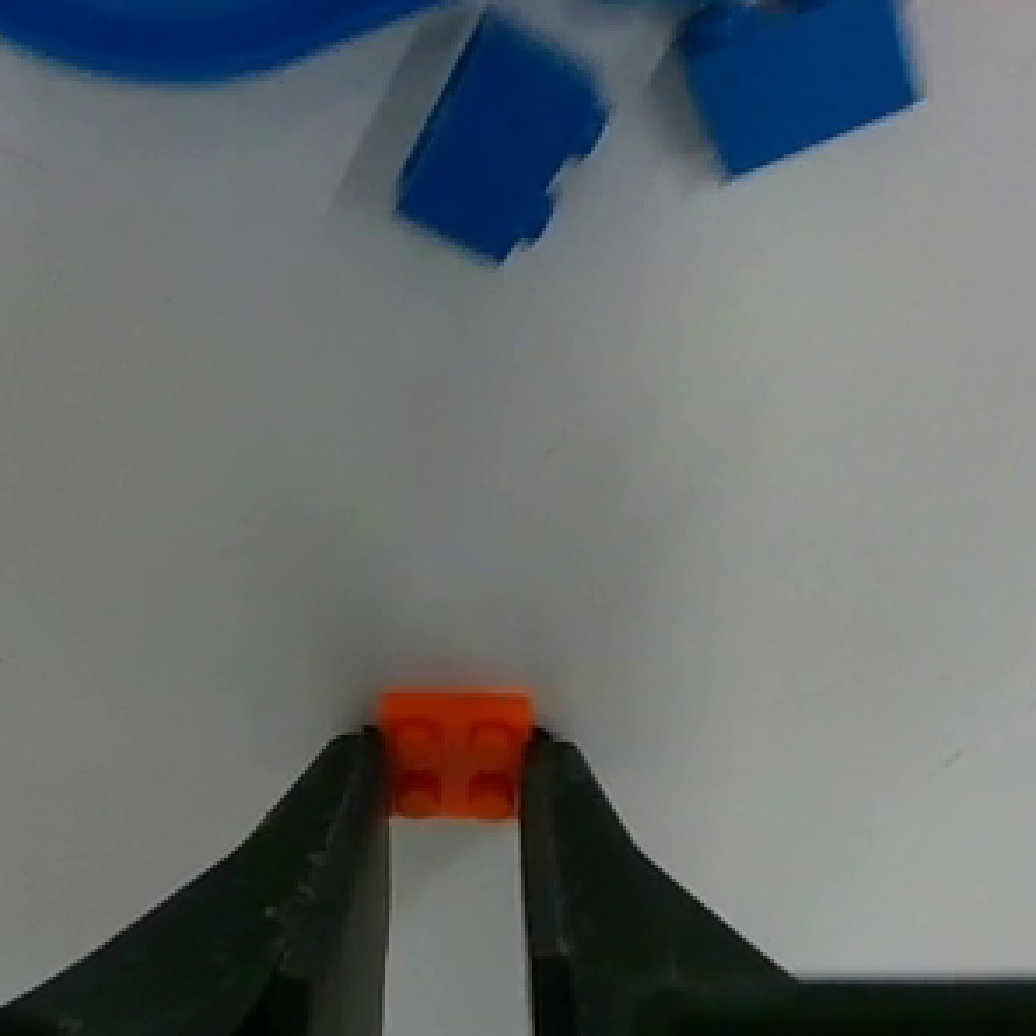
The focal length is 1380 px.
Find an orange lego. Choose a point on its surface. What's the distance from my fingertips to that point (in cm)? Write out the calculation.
Where the fingertips would meet: pixel (458, 774), depth ≈ 14.9 cm
Orange lego: pixel (460, 747), depth ≈ 14.4 cm
Forward = object depth − fingertip depth = 14.4 − 14.9 = -0.5 cm
Right of the fingertips ≈ 0.0 cm
Down from the fingertips ≈ -0.3 cm
Straight-line distance = √(forward² + right² + down²) = √((-0.5)² + 0.0² + (-0.3)²) = 0.6 cm
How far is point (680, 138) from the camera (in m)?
0.108
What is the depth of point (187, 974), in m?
0.084
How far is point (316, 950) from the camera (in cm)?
9.0
